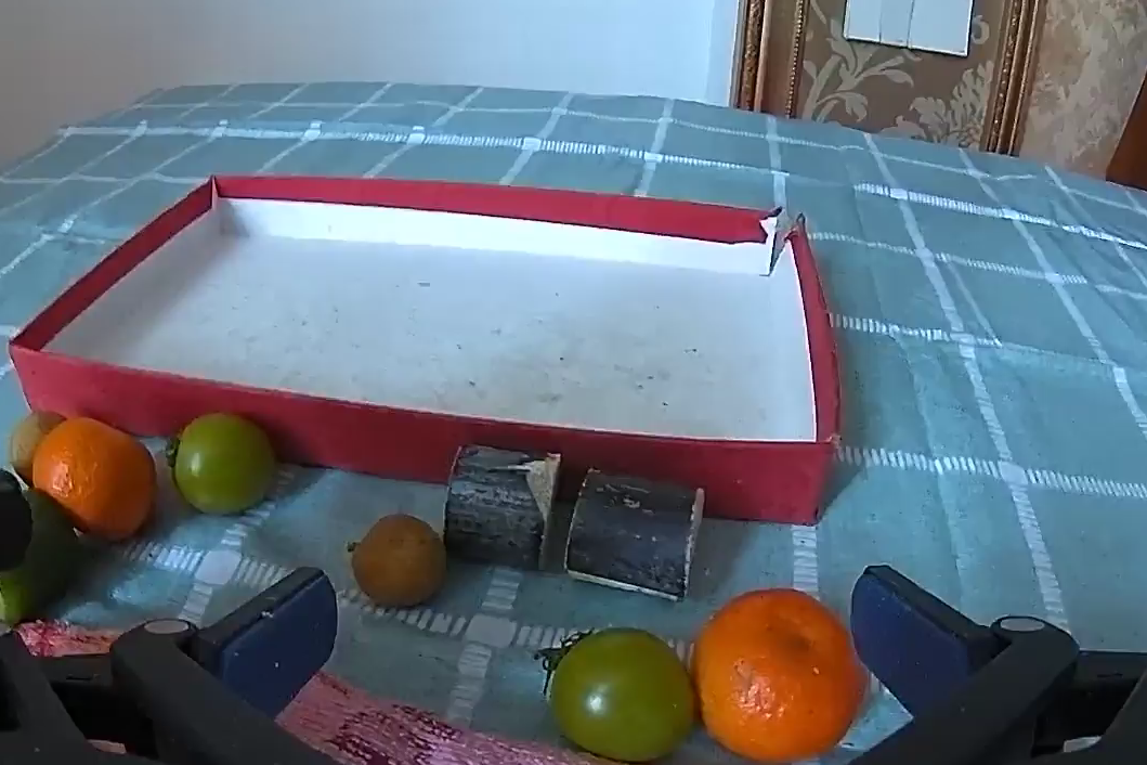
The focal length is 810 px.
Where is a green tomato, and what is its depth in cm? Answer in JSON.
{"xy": [617, 689], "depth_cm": 17.2}
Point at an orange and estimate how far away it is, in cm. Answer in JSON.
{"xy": [780, 684], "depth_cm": 17.1}
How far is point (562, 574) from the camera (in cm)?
23.7
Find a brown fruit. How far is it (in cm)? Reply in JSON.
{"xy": [395, 561], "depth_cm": 21.3}
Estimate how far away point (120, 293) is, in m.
0.33
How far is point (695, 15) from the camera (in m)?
0.91
